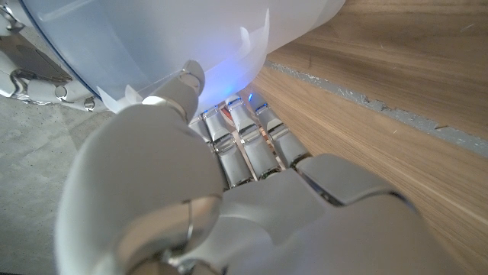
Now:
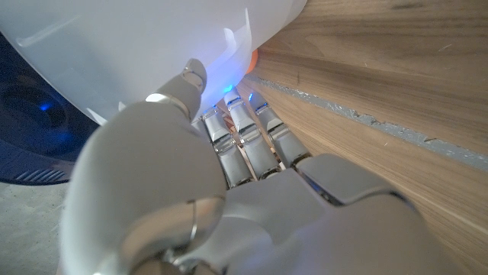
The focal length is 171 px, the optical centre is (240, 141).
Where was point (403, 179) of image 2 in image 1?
[409, 169]
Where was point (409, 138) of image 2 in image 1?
[419, 126]
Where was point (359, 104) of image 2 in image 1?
[371, 89]
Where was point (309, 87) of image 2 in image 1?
[320, 71]
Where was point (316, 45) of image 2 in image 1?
[332, 25]
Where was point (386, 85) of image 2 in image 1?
[401, 69]
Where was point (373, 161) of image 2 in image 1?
[379, 149]
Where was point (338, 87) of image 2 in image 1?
[351, 71]
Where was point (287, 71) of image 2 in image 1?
[299, 54]
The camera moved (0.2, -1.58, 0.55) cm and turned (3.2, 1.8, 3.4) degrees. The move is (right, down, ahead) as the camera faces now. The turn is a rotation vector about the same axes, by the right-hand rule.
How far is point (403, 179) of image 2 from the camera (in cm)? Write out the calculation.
In image 1: (409, 169)
Lens distortion: small
Without the rotation = (409, 169) rotated by (-3.2, -1.8, -3.4) degrees = (402, 168)
Disparity in y = 168 - 179 = -11 px
Pixels from centre = 168 - 141 = 27 px
Depth = (focal length × move down - pixels from centre × move ahead) / disparity = (171 × (-1.58) - 27 × 0.55) / (-11) = (-270.18 - 14.85) / (-11) = -285.03 / (-11) = 25.9 cm
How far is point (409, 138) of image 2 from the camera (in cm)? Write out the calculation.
In image 1: (419, 126)
Lens distortion: small
Without the rotation = (419, 126) rotated by (-3.2, -1.8, -3.4) degrees = (406, 126)
Disparity in y = 126 - 138 = -12 px
Pixels from centre = 126 - 141 = -15 px
Depth = (focal length × move down - pixels from centre × move ahead) / disparity = (171 × (-1.58) - (-15) × 0.55) / (-12) = (-270.18 - (-8.25)) / (-12) = -261.93 / (-12) = 21.8 cm
